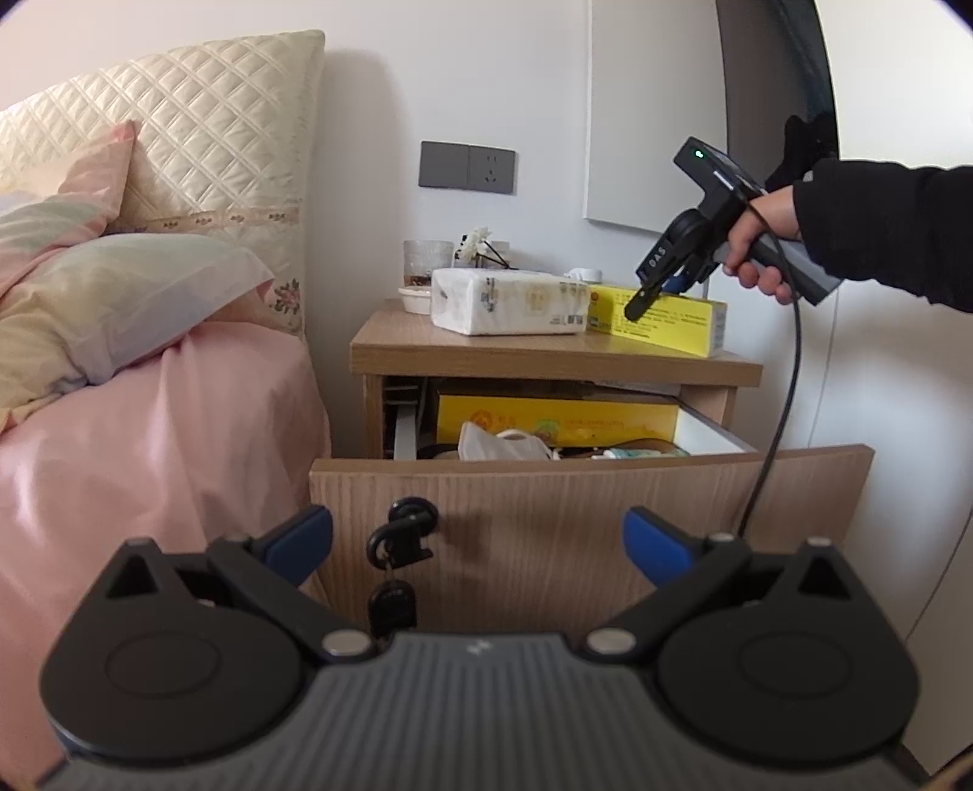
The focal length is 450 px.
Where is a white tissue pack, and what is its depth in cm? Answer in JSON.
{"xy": [471, 300], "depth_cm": 38.2}
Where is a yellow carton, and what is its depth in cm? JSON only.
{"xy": [691, 325], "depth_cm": 40.3}
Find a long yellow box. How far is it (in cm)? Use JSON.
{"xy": [562, 421], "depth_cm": 44.7}
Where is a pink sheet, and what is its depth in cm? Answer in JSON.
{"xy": [204, 440], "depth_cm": 24.2}
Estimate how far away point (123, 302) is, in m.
0.27
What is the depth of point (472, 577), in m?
0.23
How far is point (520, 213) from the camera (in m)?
0.78
